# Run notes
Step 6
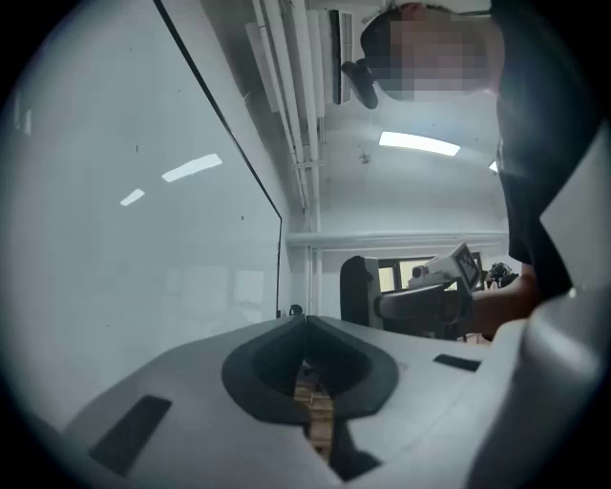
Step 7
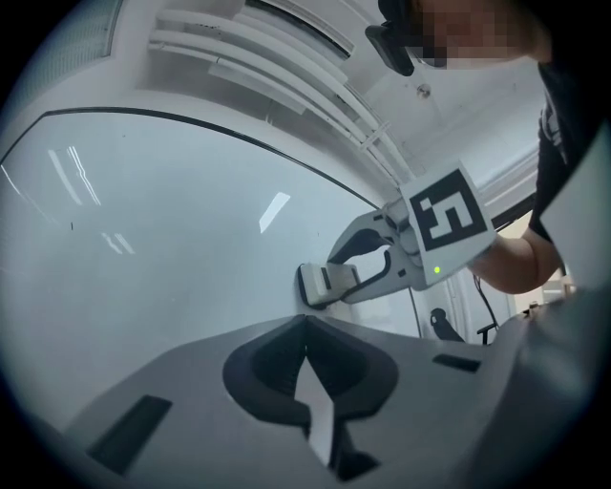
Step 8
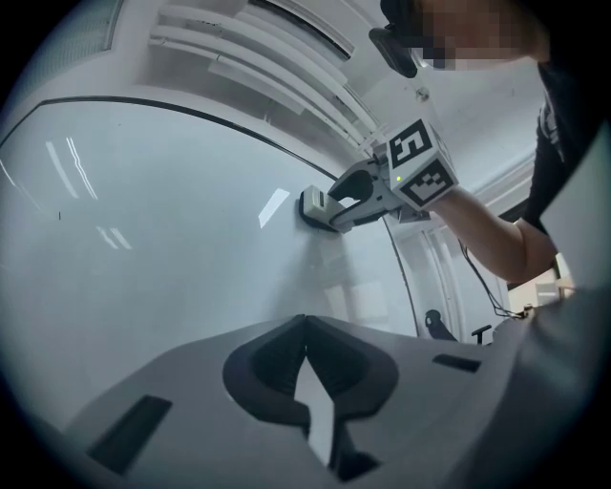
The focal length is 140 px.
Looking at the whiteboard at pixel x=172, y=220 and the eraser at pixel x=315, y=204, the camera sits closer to the whiteboard.
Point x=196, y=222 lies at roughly one hundred thirty-nine millimetres from the camera.
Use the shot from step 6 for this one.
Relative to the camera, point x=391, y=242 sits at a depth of two thousand two hundred eighty-three millimetres.
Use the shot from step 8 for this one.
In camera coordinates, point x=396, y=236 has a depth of one thousand six hundred ninety-eight millimetres.
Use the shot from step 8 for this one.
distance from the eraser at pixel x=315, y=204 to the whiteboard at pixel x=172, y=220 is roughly one hundred ninety-one millimetres
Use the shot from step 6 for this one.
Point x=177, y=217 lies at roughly two hundred twenty-six millimetres from the camera.
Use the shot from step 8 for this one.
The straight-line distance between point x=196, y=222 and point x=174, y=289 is seventy-seven millimetres.
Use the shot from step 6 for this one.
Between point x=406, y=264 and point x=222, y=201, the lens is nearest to point x=222, y=201.
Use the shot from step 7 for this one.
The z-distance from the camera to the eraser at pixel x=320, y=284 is one hundred seventy-five millimetres.
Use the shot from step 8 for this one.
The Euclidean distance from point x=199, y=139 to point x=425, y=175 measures three hundred twenty-six millimetres.
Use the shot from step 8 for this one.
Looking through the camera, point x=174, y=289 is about one hundred three millimetres away.
